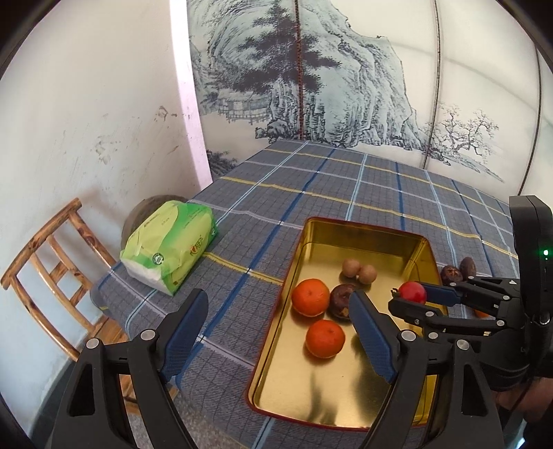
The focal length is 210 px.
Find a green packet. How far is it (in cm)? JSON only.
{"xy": [164, 248], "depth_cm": 24.1}
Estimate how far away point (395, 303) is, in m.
0.160
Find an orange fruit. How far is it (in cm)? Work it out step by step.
Pixel: (310, 295)
Edge pixels: (291, 297), (329, 297)
Span in pixels = 329 - 291 = 38 px
Physical span: about 3.9 cm
Depth = focal length * physical span / span in pixels = 210 * 3.9 / 38 = 21.6 cm
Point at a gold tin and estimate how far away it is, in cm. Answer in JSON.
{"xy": [338, 392], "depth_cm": 15.5}
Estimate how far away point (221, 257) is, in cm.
29.5
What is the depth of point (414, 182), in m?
0.465
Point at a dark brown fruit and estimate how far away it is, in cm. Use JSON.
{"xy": [338, 306], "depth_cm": 20.9}
